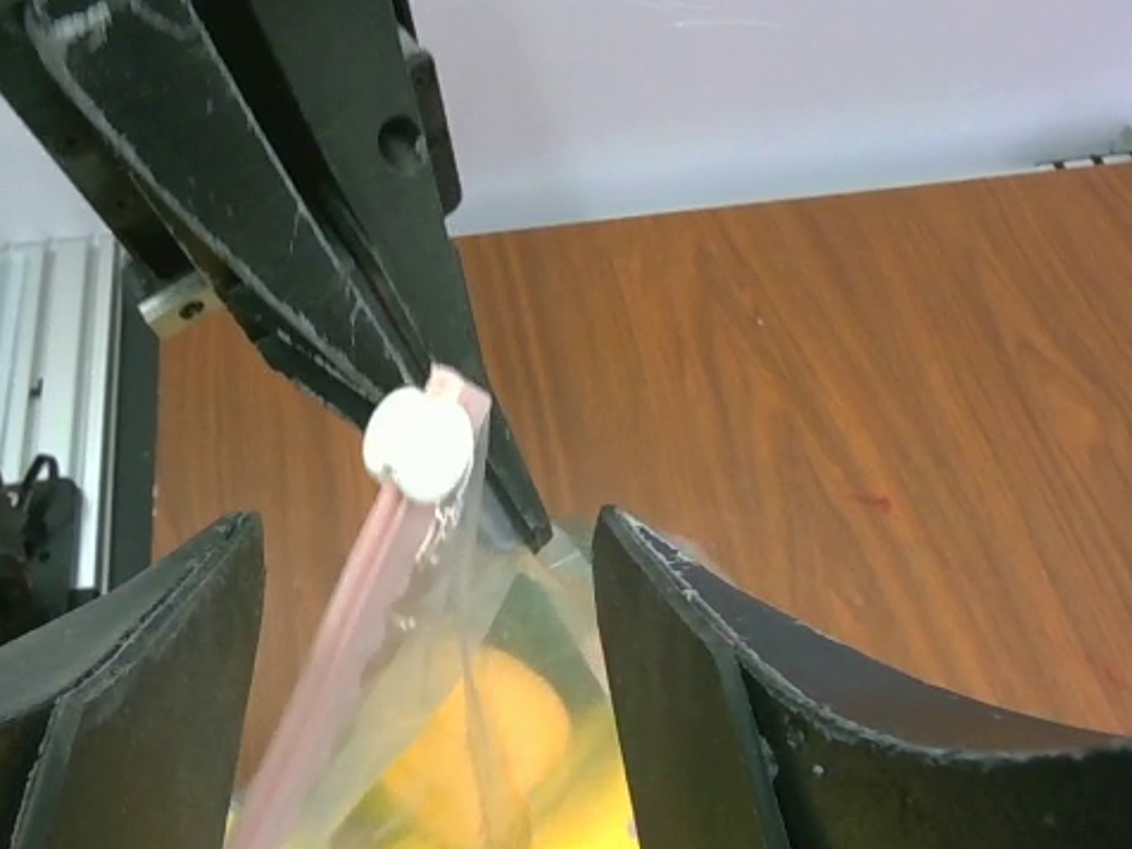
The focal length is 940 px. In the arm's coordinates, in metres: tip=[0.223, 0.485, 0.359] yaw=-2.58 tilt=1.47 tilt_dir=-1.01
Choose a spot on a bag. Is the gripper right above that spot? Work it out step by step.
Bag: pixel (445, 621)
Going straight down, the gripper lands at: (426, 529)
Error right in the image ≈ 0.002 m
Error up in the image ≈ -0.007 m
Image right, in the arm's axes = (cos(yaw), sin(yaw)) = (cos(-2.58), sin(-2.58)) = (-0.846, -0.533)
Image up, in the arm's axes = (-sin(yaw), cos(yaw)) = (0.533, -0.846)
Move = error right × image right + error up × image up = 0.002 × (-0.846, -0.533) + (-0.007) × (0.533, -0.846) = (-0.005, 0.005) m
Goal = tip + move = (0.223, 0.485) + (-0.005, 0.005) = (0.218, 0.490) m
Distance to move = √((-0.005)² + 0.005²) = 0.007 m
Lined up (within 0.02 m)? 0.007 < 0.02, so yes
